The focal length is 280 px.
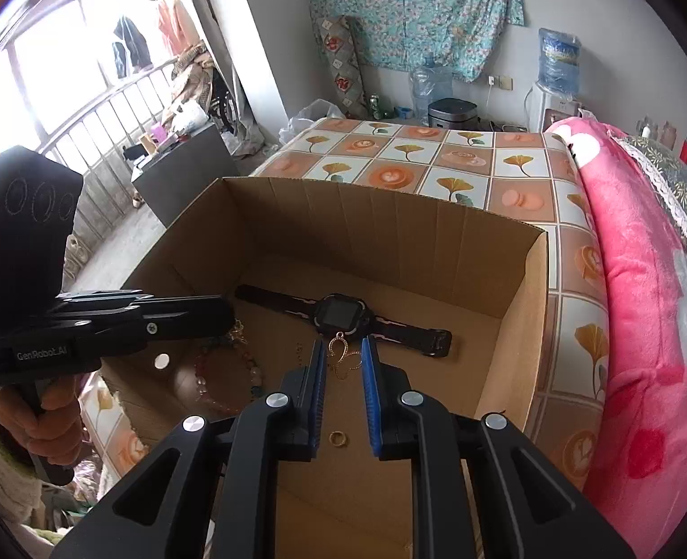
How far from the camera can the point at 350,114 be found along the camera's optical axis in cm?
161.8

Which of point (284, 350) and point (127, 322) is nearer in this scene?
point (127, 322)

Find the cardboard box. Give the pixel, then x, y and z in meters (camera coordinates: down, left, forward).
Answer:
[531, 298], at (0.010, -0.104, 0.127)

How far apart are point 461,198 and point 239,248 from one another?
0.291 meters

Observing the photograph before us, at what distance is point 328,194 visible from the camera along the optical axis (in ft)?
0.700

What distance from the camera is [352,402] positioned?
21.0 centimetres

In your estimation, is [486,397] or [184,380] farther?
[184,380]

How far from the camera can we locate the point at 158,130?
118.0cm

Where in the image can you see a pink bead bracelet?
(229, 379)

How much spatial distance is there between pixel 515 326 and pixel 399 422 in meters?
0.128

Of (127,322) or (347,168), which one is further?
(347,168)

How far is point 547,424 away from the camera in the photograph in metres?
0.148

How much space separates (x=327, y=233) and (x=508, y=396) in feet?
0.653

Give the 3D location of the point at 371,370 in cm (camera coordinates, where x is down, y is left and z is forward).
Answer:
(3.2, -1.0, 9.5)

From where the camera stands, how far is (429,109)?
1232 millimetres

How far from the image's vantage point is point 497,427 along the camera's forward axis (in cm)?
6.1

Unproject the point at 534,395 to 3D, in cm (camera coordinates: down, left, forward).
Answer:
(4.7, -7.8, 8.6)

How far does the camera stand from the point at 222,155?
1323mm

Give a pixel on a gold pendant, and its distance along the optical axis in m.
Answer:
(345, 354), 0.237 m

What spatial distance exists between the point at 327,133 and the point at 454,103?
1.171m
